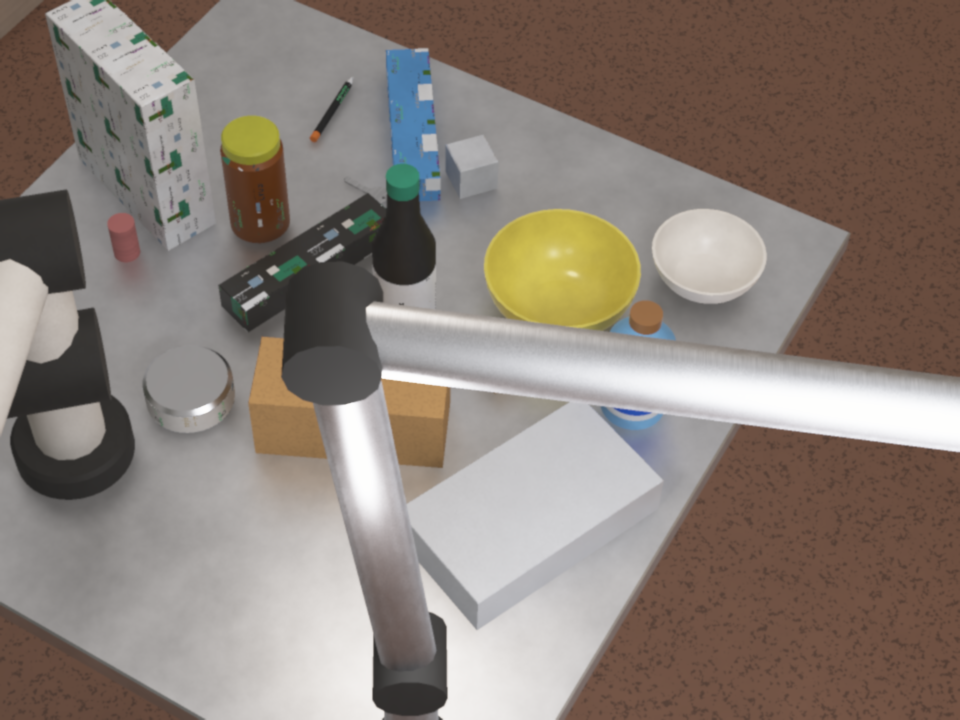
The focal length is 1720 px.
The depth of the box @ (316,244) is 1.7 meters.
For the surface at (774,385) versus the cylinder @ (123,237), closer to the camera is the surface at (774,385).
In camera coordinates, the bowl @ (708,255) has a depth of 1.8 meters.
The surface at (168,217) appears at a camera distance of 1.7 meters.
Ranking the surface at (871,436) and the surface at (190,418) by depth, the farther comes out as the surface at (190,418).
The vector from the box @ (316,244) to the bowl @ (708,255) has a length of 0.4 meters.
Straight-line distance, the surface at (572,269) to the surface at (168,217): 0.4 meters.
